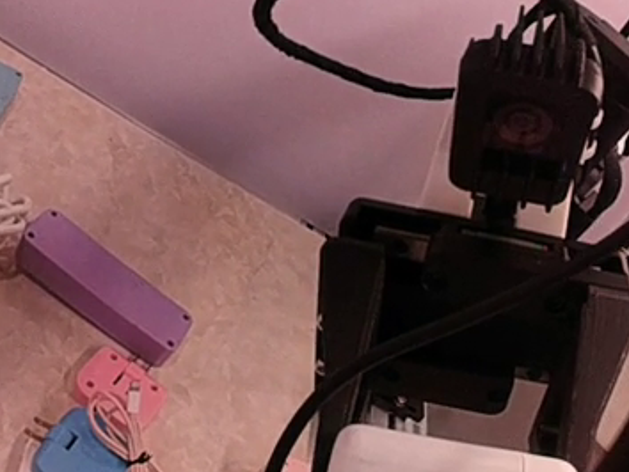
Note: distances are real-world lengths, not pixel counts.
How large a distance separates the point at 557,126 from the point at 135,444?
34.5cm

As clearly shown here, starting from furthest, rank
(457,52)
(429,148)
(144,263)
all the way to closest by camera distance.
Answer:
(429,148)
(457,52)
(144,263)

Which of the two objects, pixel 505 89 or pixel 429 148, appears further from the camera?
pixel 429 148

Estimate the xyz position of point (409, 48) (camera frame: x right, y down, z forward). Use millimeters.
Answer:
(112, -228, 733)

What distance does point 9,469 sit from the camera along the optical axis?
37.2cm

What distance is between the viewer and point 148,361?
1.652ft

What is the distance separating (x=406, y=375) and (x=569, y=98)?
0.116m

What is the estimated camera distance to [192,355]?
545mm

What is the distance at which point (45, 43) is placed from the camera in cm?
79.1

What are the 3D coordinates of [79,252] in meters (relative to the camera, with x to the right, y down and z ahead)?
(-0.196, 0.013, 0.498)

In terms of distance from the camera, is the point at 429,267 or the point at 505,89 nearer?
the point at 505,89

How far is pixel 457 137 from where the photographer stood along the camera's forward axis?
0.164 m

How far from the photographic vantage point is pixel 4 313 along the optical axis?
458mm

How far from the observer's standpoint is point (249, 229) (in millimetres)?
731

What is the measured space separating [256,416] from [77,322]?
0.570 ft

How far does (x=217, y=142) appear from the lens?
2.744 ft

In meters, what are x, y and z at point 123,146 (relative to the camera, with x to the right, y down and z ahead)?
(-0.223, -0.103, 0.706)

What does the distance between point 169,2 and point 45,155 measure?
0.864ft

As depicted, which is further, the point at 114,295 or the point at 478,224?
the point at 114,295

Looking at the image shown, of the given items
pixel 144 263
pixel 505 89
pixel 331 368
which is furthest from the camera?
pixel 144 263

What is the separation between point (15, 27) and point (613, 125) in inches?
31.71

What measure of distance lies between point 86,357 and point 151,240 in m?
0.172

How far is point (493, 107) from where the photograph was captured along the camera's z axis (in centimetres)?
15.0
